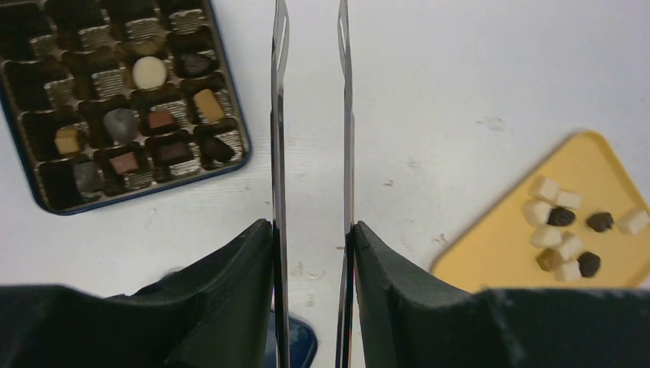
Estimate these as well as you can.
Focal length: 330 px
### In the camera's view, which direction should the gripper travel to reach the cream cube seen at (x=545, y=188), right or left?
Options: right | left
right

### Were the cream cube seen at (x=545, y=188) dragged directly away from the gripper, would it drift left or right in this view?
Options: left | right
right

